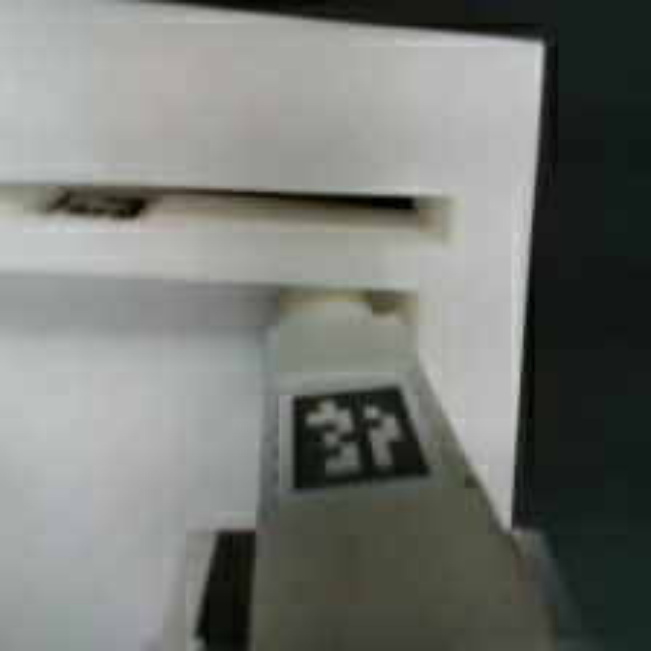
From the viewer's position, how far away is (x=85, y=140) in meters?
0.095

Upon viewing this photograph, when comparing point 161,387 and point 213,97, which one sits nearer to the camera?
point 213,97

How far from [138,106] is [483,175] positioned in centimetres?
7.7

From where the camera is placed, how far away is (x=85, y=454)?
0.395ft

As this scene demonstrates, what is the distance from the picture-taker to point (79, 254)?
0.092 meters

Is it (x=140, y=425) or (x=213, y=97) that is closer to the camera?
(x=213, y=97)

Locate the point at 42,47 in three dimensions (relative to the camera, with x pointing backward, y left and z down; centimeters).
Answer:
(-9.2, 5.8, -3.1)

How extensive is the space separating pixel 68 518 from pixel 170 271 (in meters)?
0.058

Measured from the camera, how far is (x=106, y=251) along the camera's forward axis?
93 millimetres

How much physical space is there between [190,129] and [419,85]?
0.050 metres

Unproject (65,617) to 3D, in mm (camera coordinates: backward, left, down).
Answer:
(-127, 73, 46)

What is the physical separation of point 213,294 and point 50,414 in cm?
4.5

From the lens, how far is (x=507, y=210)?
0.359 ft

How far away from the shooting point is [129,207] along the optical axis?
0.321ft

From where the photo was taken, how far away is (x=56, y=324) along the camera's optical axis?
11.4 centimetres

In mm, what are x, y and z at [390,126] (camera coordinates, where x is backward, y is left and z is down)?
(-103, -14, -24)

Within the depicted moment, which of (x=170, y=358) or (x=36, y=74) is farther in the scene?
(x=170, y=358)

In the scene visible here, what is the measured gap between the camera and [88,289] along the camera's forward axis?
0.372 feet

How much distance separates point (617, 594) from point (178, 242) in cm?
16.7

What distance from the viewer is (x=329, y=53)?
99 mm

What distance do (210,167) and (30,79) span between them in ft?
0.119
